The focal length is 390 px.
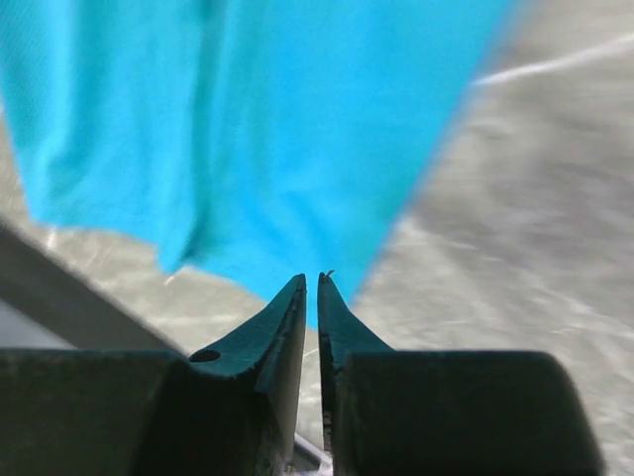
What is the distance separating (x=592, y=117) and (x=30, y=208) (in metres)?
0.33

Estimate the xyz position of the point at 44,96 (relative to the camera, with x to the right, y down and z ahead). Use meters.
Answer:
(-0.151, -0.075, 0.207)

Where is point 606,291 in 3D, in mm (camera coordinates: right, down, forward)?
(147, 29, 200)

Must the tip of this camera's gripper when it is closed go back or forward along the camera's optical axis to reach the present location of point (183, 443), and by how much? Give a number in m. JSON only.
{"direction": "back", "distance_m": 0.111}

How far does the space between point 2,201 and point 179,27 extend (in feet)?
0.70

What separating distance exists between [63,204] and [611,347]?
350 millimetres

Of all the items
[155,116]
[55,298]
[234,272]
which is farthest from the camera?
[55,298]

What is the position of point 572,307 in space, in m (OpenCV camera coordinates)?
(0.136, 0.040, 0.212)

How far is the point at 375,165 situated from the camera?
0.19 metres

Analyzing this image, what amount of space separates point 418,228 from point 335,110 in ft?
0.24

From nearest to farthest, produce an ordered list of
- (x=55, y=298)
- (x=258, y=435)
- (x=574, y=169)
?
(x=258, y=435)
(x=574, y=169)
(x=55, y=298)

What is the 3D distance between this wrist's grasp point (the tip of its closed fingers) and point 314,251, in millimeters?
83

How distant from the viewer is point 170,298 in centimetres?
30.0

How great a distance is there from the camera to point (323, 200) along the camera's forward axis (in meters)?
0.21

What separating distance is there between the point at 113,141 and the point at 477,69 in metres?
0.19

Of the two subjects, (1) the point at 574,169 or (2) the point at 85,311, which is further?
(2) the point at 85,311

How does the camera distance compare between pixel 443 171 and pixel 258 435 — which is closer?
pixel 258 435

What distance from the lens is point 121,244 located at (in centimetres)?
27.3

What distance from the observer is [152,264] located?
279 millimetres

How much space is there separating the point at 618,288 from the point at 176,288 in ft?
0.91

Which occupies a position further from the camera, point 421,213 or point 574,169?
point 421,213

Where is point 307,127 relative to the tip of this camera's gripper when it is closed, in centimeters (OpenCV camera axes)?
(-0.3, -6.9, 3.3)

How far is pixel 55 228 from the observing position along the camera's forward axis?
281mm

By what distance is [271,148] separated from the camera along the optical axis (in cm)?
19.4

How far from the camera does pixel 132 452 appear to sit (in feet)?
0.10

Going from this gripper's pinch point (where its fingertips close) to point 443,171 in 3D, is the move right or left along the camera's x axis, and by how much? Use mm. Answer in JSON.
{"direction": "right", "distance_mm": 60}

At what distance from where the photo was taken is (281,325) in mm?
95
